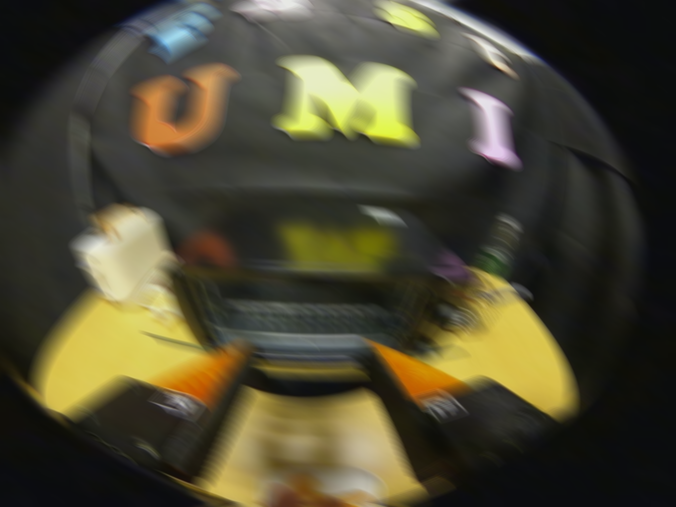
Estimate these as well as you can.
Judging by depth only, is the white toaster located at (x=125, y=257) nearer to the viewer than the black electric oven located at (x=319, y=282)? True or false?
False

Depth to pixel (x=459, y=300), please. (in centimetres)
20.5

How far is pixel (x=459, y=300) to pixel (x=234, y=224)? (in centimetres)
28.7

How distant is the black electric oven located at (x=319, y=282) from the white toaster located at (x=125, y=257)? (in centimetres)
39.3

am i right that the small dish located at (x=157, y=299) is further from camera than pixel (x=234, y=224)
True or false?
True

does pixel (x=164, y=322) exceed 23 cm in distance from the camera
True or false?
True

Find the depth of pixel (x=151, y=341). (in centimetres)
24.9

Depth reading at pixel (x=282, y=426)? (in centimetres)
18.6

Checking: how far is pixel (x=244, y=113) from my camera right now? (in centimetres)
41.4

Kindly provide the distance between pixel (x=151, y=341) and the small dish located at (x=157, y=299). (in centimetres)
11.0

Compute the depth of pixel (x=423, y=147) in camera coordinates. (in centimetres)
50.3

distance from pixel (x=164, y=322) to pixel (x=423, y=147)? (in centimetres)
73.3

